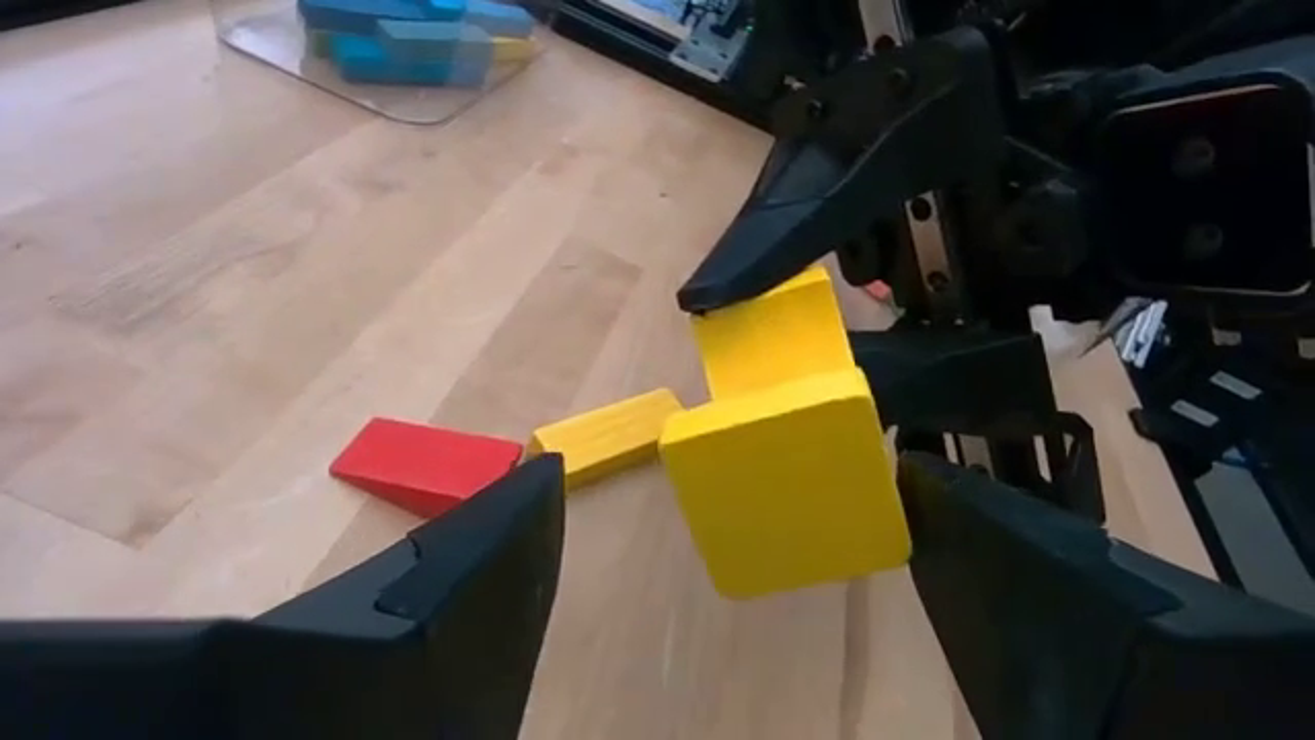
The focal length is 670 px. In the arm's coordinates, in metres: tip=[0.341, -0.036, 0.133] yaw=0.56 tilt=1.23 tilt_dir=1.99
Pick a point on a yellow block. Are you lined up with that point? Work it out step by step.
Yellow block: pixel (773, 453)
Where the gripper would land if lowered vertically: (724, 493)
Offset right in the picture ≈ -0.002 m
Offset up in the picture ≈ -0.007 m (measured in the arm's xy plane; from this camera angle, the point appears above the landing spot)
Picture right, in the arm's axes = (cos(yaw), sin(yaw)) = (cos(0.56), sin(0.56)) = (0.847, 0.531)
Picture up, in the arm's axes = (-sin(yaw), cos(yaw)) = (-0.531, 0.847)
Move = offset right × picture right + offset up × picture up = -0.002 × (0.847, 0.531) + (-0.007) × (-0.531, 0.847) = (0.002, -0.007) m
Goal = tip + move = (0.341, -0.036) + (0.002, -0.007) = (0.343, -0.043) m
Distance to move = √(0.002² + (-0.007)²) = 0.007 m
Lined up (within 0.02 m)? 0.007 < 0.02, so yes
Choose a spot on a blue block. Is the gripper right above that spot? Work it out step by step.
Blue block: pixel (366, 64)
Where the gripper would land if lowered vertically: (724, 493)
Offset right in the picture ≈ -0.171 m
Offset up in the picture ≈ 0.371 m
Picture right, in the arm's axes = (cos(yaw), sin(yaw)) = (cos(0.56), sin(0.56)) = (0.847, 0.531)
Picture up, in the arm's axes = (-sin(yaw), cos(yaw)) = (-0.531, 0.847)
Move = offset right × picture right + offset up × picture up = -0.171 × (0.847, 0.531) + 0.371 × (-0.531, 0.847) = (-0.342, 0.223) m
Goal = tip + move = (0.341, -0.036) + (-0.342, 0.223) = (-0.001, 0.187) m
Distance to move = √((-0.342)² + 0.223²) = 0.408 m
Lined up (within 0.02 m)? 0.408 ≥ 0.02, so no
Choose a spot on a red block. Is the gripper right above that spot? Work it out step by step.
Red block: pixel (414, 463)
Where the gripper would land if lowered vertically: (724, 493)
Offset right in the picture ≈ -0.059 m
Offset up in the picture ≈ 0.088 m
Picture right, in the arm's axes = (cos(yaw), sin(yaw)) = (cos(0.56), sin(0.56)) = (0.847, 0.531)
Picture up, in the arm's axes = (-sin(yaw), cos(yaw)) = (-0.531, 0.847)
Move = offset right × picture right + offset up × picture up = -0.059 × (0.847, 0.531) + 0.088 × (-0.531, 0.847) = (-0.097, 0.043) m
Goal = tip + move = (0.341, -0.036) + (-0.097, 0.043) = (0.244, 0.007) m
Distance to move = √((-0.097)² + 0.043²) = 0.106 m
Lined up (within 0.02 m)? 0.106 ≥ 0.02, so no
